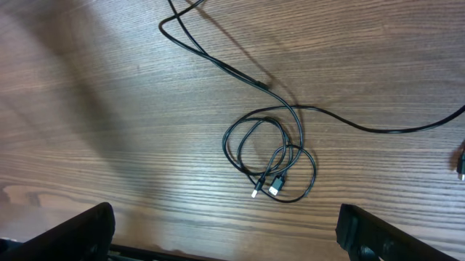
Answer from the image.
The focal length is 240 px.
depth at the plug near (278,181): 32.3 centimeters
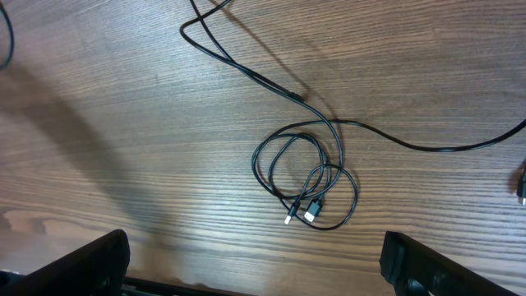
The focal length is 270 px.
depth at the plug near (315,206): 32.3 centimeters
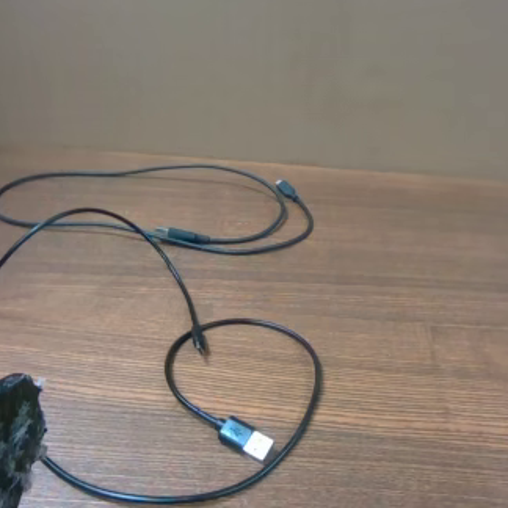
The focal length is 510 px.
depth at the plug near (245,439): 28.2 centimeters
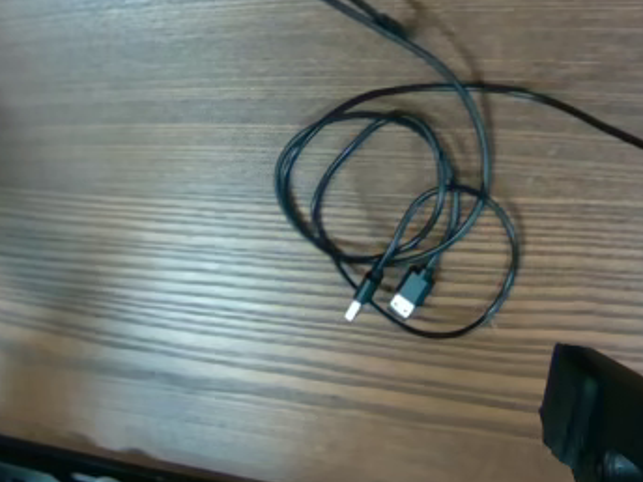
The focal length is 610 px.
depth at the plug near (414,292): 31.9 centimeters
